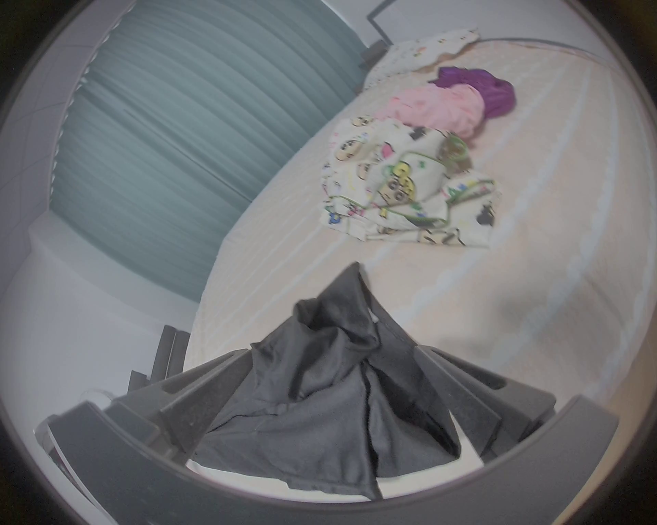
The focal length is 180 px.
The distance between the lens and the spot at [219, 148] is 1169 millimeters.
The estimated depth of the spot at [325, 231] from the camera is 314 millimeters.
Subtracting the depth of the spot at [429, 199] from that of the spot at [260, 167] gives 1207 millimeters.
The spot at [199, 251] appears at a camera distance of 1730 millimeters.
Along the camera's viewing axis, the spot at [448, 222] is 151 millimeters out.
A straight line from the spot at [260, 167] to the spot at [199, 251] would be 1171 millimeters long.
